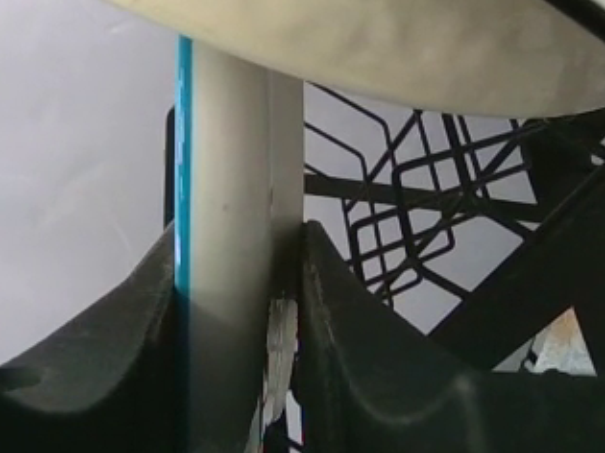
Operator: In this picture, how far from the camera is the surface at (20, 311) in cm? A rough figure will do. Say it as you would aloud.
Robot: forty-nine centimetres
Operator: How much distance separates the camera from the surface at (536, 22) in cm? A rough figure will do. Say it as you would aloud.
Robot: ten centimetres
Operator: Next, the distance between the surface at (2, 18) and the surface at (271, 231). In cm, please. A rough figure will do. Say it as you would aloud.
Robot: thirty-four centimetres
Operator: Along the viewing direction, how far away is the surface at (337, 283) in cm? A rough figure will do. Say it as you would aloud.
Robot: eleven centimetres
